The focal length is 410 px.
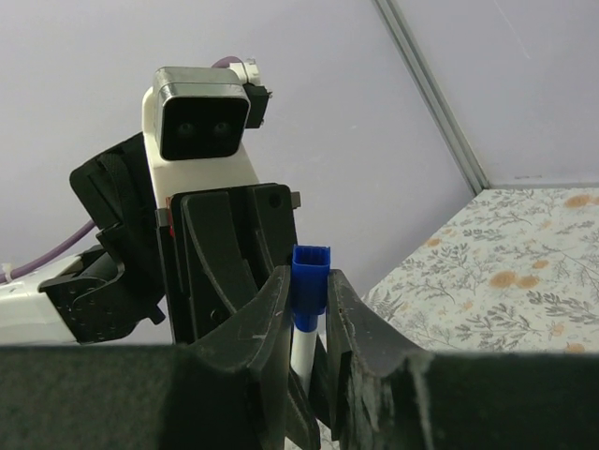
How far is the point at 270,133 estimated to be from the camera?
766 millimetres

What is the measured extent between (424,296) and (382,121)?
378 millimetres

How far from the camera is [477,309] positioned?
57.2cm

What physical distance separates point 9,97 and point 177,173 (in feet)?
1.936

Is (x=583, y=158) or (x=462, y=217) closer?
(x=583, y=158)

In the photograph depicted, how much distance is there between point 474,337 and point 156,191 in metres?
0.474

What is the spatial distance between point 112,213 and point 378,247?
0.652m

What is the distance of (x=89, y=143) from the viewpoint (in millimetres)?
668

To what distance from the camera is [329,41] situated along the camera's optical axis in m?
0.792

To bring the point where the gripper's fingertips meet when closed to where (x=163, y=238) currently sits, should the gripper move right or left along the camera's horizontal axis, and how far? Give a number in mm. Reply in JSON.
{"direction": "left", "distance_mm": 71}

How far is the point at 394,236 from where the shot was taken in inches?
34.21

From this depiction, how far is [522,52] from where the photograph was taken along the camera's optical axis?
650mm

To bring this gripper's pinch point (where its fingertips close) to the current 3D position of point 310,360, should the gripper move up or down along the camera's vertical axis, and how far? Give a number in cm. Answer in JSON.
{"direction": "down", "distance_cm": 3.4}

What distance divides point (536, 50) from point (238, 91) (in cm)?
63.1

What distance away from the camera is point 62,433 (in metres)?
0.030

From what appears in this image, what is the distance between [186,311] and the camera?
0.213 m

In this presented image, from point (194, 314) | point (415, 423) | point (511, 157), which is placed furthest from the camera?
point (511, 157)

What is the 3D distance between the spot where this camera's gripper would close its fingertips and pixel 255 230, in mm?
62

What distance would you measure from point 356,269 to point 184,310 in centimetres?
65.7

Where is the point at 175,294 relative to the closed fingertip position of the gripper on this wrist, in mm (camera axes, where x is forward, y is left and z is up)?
(64, 68, -16)

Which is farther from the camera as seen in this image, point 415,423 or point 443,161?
point 443,161

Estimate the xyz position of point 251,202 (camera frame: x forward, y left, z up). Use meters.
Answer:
(0.206, 0.024, 0.012)

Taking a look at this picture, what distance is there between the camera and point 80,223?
0.668 meters

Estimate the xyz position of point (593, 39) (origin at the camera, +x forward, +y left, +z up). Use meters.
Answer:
(0.553, -0.413, 0.260)

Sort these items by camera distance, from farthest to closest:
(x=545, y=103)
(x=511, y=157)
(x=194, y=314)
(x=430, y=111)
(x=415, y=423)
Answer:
(x=430, y=111) → (x=511, y=157) → (x=545, y=103) → (x=194, y=314) → (x=415, y=423)

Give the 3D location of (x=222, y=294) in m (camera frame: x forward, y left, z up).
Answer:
(0.181, 0.034, -0.031)

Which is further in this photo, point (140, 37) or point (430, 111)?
point (430, 111)
